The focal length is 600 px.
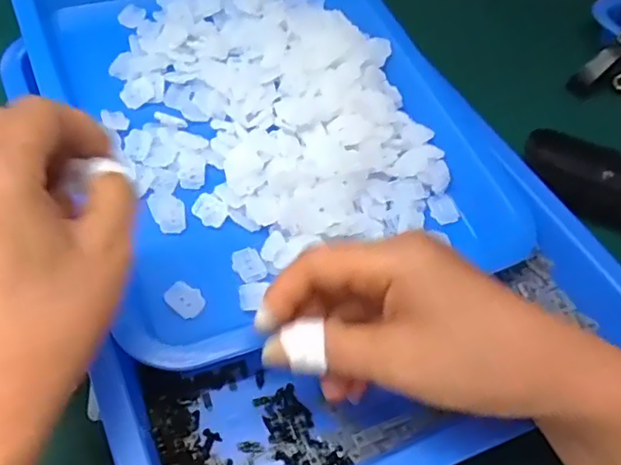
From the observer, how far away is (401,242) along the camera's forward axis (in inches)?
10.04

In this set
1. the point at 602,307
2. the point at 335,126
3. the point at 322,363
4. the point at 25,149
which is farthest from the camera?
the point at 335,126

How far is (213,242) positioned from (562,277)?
0.696 feet

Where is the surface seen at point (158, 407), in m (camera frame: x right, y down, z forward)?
(-0.077, 0.089, 0.292)

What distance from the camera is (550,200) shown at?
39.6 centimetres

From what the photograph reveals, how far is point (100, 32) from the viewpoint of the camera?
434 mm

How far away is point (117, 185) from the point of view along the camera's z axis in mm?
239

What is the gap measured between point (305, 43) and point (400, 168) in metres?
0.117

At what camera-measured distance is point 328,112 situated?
41.2 centimetres

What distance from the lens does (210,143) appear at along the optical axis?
38.9 cm

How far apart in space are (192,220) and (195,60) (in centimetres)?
13.5

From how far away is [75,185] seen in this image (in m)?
0.244

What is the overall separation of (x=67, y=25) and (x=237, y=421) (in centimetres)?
31.8

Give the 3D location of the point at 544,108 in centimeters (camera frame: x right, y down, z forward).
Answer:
(21.4, -11.6, 58.9)

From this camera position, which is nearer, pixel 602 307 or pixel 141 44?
pixel 602 307

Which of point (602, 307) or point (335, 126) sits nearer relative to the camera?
point (602, 307)

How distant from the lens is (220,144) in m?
0.388

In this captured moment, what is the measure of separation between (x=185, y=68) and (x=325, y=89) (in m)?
0.101

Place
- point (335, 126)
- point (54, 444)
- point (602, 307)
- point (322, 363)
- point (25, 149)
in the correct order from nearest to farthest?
point (25, 149), point (322, 363), point (54, 444), point (602, 307), point (335, 126)

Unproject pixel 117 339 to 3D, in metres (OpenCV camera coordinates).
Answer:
(-0.096, 0.053, 0.285)

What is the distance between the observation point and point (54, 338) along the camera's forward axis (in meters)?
0.192

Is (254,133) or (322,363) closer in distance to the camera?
(322,363)

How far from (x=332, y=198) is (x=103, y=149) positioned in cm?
15.9
